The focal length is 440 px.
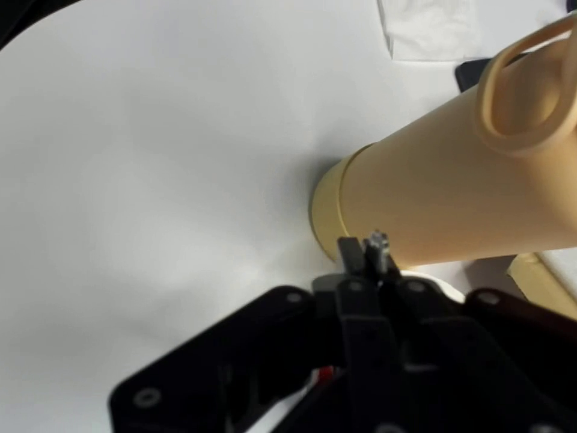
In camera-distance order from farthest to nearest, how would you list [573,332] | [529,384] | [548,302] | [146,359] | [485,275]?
1. [485,275]
2. [548,302]
3. [146,359]
4. [573,332]
5. [529,384]

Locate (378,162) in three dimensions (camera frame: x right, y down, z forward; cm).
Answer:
(5.4, -3.3, 26.5)

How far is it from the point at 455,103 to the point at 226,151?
17.0cm

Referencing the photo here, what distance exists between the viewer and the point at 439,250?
250 mm

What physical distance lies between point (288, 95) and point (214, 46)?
6.9 cm

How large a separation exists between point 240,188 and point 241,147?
32 millimetres

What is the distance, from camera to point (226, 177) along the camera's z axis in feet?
1.061

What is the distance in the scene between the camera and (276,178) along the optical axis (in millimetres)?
339

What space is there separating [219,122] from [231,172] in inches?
1.53

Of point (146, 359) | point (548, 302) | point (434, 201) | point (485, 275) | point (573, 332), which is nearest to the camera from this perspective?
point (573, 332)

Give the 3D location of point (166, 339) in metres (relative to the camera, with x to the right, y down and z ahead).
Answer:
(-0.081, 0.081, 0.288)

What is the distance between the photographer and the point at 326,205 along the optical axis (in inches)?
12.41

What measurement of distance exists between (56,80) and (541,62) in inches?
10.96

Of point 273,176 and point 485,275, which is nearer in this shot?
point 273,176

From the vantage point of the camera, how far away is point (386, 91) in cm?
39.6

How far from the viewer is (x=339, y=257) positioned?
15.9 centimetres

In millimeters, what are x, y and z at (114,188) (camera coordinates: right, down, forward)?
(-116, -19, 292)

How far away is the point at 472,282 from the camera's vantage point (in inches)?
15.53

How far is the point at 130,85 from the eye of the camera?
1.011ft

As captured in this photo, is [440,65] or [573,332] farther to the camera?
[440,65]

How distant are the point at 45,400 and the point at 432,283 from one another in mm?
240

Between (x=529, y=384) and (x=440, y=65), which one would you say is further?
(x=440, y=65)

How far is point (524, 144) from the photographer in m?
0.165
